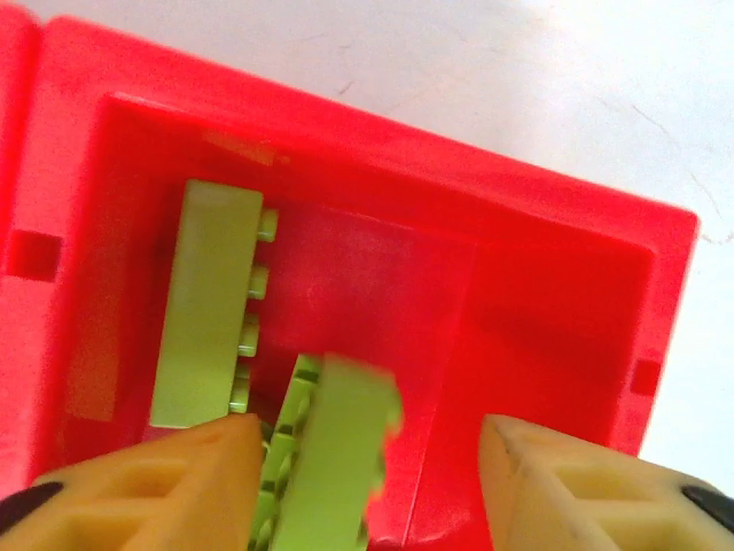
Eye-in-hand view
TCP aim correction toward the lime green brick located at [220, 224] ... 1.5 inches left, 1.3 inches up.
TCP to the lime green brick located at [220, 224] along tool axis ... 1.4 inches.
